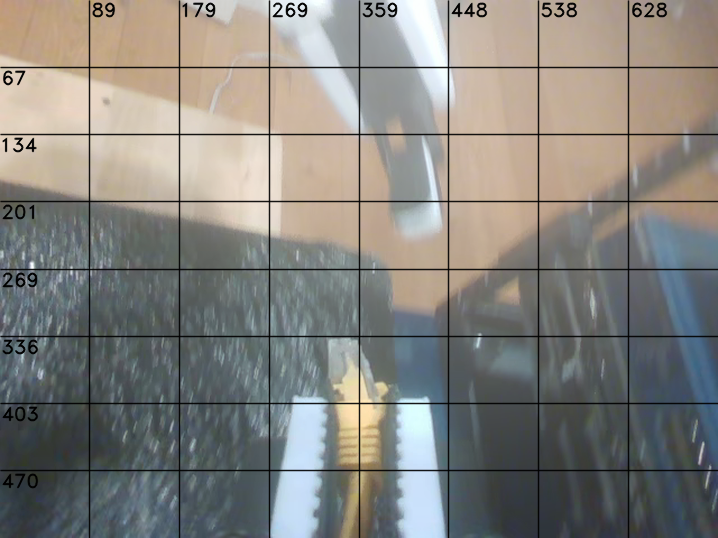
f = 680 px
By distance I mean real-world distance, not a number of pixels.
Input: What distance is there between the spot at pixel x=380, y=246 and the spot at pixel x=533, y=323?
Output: 1.32 meters.
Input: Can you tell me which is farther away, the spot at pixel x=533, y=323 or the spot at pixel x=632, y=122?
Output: The spot at pixel x=632, y=122.
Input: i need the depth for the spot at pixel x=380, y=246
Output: 1.85 meters.
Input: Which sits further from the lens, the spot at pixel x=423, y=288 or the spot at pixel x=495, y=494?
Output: The spot at pixel x=423, y=288.
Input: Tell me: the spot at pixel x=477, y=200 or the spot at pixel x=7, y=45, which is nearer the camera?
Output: The spot at pixel x=7, y=45.
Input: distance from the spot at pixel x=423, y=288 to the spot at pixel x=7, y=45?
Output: 1.17 meters.
